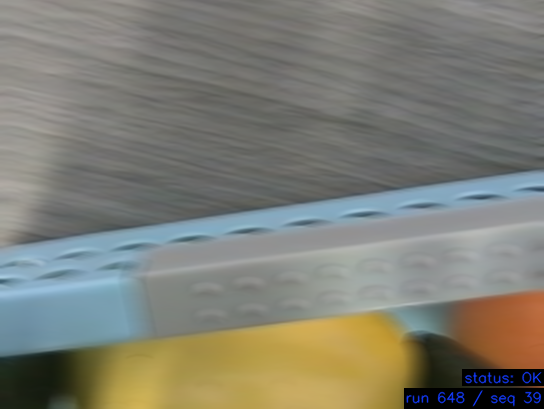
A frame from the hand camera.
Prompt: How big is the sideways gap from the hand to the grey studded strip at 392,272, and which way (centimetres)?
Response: Right by 2.4 cm.

